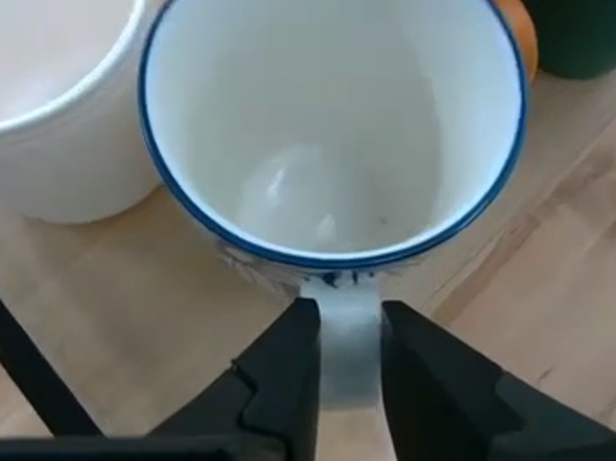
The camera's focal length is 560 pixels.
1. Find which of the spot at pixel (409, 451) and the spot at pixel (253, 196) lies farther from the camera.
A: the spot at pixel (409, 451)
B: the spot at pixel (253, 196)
B: the spot at pixel (253, 196)
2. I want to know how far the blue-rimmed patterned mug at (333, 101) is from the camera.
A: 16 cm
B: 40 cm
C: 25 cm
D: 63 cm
A: 16 cm
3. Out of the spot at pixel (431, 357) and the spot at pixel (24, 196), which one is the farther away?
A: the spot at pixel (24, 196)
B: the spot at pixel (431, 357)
A: the spot at pixel (24, 196)
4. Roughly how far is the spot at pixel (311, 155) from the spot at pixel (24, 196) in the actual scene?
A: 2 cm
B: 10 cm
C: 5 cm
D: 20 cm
B: 10 cm
